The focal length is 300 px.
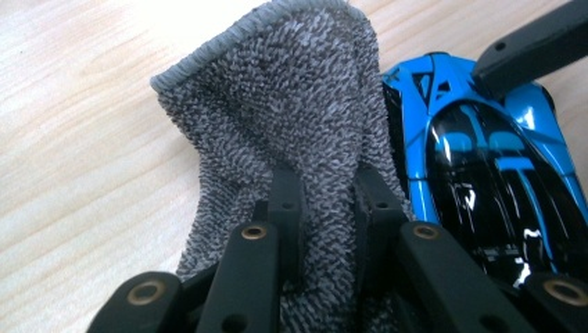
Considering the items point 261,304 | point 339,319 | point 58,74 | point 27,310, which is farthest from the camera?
point 58,74

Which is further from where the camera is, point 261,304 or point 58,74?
point 58,74

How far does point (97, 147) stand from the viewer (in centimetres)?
12.7

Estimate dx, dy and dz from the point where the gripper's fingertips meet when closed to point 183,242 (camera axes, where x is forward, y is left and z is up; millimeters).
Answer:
(1, 52, -21)

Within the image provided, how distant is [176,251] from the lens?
11.3 centimetres

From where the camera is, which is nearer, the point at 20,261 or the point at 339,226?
the point at 339,226

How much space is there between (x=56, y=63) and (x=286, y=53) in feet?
0.428

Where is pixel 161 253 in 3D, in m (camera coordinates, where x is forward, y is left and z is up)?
(0.112, 0.050, -0.032)

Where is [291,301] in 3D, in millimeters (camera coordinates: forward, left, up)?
(76, 1, -34)

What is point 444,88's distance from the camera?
119 millimetres

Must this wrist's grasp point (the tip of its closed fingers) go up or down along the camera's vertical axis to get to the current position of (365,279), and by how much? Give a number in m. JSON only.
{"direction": "down", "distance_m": 0.020}

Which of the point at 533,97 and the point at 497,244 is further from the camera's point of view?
the point at 533,97

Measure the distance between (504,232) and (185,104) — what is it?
9.9 centimetres

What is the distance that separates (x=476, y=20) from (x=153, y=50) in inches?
6.73

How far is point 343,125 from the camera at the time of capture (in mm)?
80

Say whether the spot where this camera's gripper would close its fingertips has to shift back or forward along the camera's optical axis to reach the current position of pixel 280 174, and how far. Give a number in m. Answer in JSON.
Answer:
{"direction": "back", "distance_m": 0.029}

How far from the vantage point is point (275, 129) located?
86 millimetres

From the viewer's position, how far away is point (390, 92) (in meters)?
0.114

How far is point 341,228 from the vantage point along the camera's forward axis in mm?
79

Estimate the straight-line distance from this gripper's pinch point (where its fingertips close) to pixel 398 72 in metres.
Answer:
0.055

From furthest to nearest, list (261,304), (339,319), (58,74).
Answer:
1. (58,74)
2. (339,319)
3. (261,304)

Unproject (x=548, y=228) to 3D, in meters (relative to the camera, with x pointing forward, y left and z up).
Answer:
(0.085, -0.072, -0.017)

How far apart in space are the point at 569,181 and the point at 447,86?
0.053 m

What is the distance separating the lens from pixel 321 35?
79 mm

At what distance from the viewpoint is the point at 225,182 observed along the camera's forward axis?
9.6 centimetres

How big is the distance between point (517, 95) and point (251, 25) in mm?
106

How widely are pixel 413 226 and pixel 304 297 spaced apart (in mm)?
32
